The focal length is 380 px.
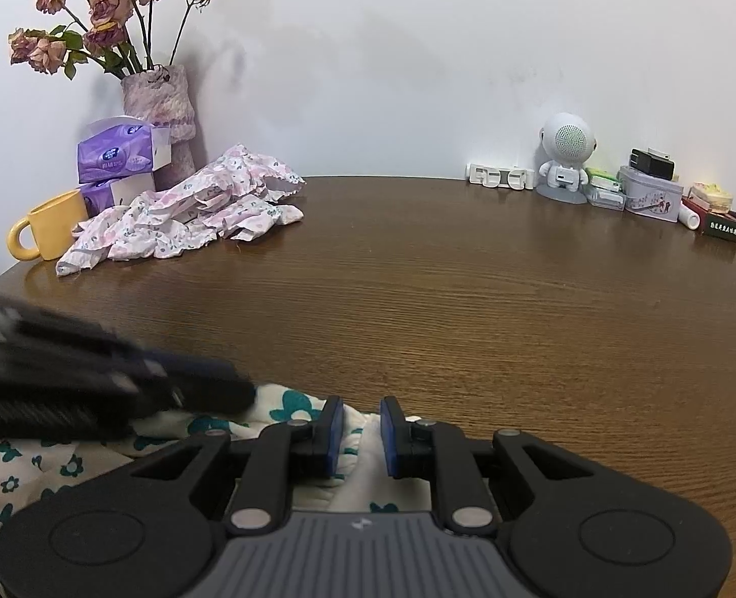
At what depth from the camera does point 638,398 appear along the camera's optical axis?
17.4 centimetres

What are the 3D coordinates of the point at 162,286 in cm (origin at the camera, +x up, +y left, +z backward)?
(1.3, 18.6, -30.8)

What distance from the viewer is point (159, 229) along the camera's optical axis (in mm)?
390

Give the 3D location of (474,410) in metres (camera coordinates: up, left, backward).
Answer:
(-0.056, -0.054, -0.179)

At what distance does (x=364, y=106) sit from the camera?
565 millimetres

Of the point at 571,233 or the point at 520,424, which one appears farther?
the point at 571,233

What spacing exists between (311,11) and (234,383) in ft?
2.01

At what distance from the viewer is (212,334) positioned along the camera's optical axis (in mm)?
242

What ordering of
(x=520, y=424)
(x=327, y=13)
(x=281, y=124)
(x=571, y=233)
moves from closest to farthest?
(x=520, y=424)
(x=571, y=233)
(x=327, y=13)
(x=281, y=124)

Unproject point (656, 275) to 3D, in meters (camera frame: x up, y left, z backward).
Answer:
(0.027, -0.290, -0.299)

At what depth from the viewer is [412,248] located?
0.35 meters

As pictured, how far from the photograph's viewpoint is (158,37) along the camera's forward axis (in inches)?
21.01

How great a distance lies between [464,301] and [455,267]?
0.06 meters

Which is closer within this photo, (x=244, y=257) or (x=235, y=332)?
(x=235, y=332)

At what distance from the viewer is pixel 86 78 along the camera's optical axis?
603mm

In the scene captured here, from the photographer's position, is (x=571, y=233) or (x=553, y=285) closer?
(x=553, y=285)

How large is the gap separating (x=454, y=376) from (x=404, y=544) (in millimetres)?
160

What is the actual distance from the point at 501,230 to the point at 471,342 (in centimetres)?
20.4

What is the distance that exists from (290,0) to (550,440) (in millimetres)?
692

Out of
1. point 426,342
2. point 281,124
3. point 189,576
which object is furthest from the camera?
point 281,124

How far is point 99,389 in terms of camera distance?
0.09 m

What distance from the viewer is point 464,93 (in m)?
0.52

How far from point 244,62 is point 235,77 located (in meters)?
0.03
